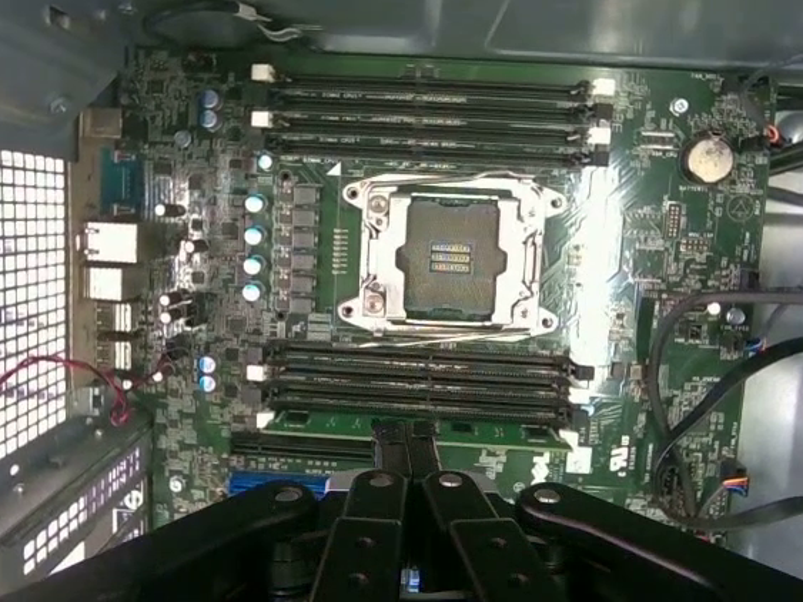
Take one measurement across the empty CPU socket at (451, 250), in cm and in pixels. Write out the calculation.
True size ≈ 7.0 cm
Opposite edges: (451, 330), (452, 181)
Size in pixels = √((452 - 451)² + (330 - 181)²) = 149 px
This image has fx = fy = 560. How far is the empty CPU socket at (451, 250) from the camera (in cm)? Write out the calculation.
Distance from the camera = focal length × true size / size in pixels = 560 × 7.0 / 149 = 26.3 cm
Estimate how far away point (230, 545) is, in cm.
8.7
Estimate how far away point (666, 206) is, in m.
0.259
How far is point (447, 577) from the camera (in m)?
0.088
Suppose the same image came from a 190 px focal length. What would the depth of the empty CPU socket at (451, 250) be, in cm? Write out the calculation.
Distance from the camera = focal length × true size / size in pixels = 190 × 7.0 / 149 = 8.9 cm
